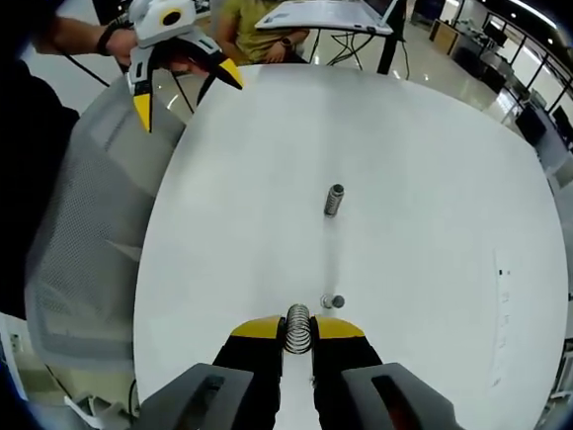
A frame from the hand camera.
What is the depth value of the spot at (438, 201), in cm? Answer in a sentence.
The spot at (438, 201) has a depth from the camera of 26.2 cm.

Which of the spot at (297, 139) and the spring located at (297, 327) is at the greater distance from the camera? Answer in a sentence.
Comparing the spot at (297, 139) with the spring located at (297, 327), the object at greater depth is the spot at (297, 139).

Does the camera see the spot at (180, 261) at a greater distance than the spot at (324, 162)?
no

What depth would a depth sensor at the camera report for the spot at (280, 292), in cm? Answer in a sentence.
The photo places the spot at (280, 292) at a depth of 22.4 cm.

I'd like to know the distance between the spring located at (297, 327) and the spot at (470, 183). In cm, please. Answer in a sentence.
The real-world distance between the spring located at (297, 327) and the spot at (470, 183) is approximately 39.7 cm.

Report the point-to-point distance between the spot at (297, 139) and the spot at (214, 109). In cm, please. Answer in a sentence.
The actual distance between the spot at (297, 139) and the spot at (214, 109) is close to 18.6 cm.

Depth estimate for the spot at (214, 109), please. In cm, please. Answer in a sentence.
The camera is separated from the spot at (214, 109) by 35.4 cm.

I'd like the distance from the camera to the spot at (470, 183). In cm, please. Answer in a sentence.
The scene depth at the spot at (470, 183) is 27.5 cm.

